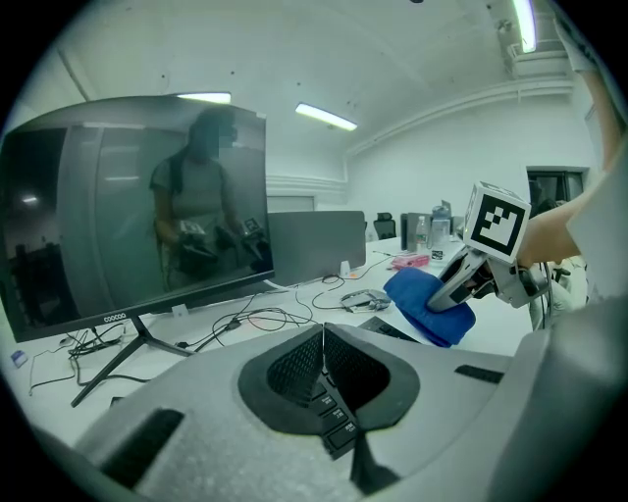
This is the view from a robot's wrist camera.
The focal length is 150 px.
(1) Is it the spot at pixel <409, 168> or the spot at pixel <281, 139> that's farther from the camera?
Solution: The spot at pixel <281, 139>
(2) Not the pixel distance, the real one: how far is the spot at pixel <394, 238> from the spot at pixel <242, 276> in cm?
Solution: 151cm
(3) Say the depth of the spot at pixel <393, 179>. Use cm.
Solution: 266cm
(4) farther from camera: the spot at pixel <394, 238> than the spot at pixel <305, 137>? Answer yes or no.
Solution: No
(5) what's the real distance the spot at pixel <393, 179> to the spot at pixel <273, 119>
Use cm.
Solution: 274cm
